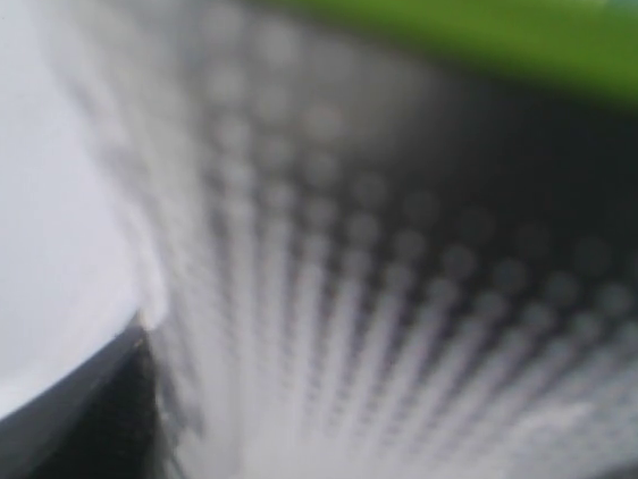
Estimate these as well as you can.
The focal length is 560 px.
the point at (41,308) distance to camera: 16.4 centimeters
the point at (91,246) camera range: 17.2 centimeters
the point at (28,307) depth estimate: 16.4 centimeters
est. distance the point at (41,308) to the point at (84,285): 1.3 centimeters
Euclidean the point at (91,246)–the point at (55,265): 1.1 centimeters
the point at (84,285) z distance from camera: 16.7 centimeters
